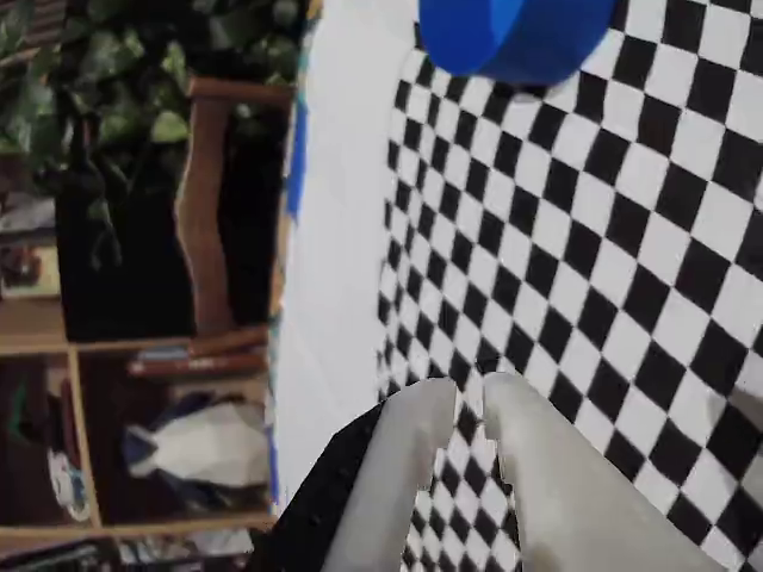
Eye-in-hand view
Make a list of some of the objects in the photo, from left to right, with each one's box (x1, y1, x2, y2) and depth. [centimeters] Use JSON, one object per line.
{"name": "green leafy plant", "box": [0, 0, 302, 263], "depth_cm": 87.0}
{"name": "wooden shelf unit", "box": [0, 300, 275, 546], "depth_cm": 126.2}
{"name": "book", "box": [0, 244, 61, 300], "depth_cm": 113.3}
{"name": "book", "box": [128, 352, 267, 378], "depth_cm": 140.2}
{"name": "white plush toy", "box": [128, 402, 269, 487], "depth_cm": 135.6}
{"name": "blue plastic bowl", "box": [420, 0, 616, 86], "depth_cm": 22.5}

